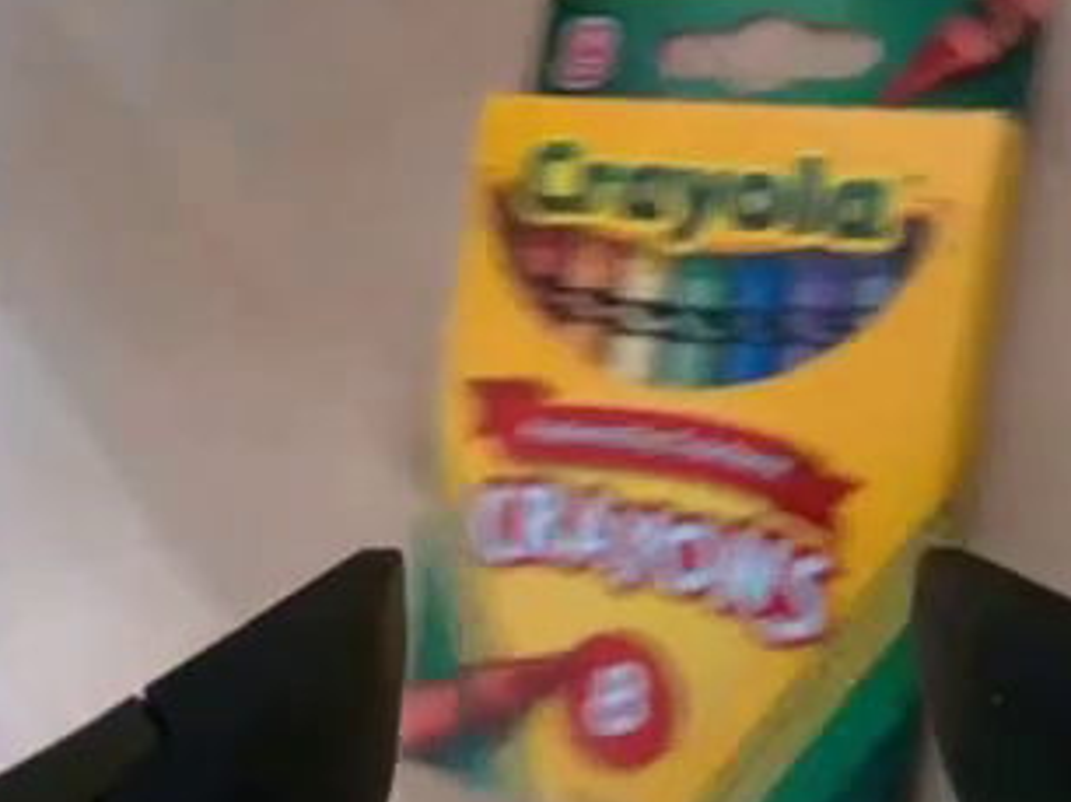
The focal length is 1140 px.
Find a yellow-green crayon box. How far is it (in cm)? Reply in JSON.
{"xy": [712, 379], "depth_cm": 14.5}
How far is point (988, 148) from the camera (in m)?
0.13
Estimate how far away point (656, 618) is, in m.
0.15
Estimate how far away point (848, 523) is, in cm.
13.7
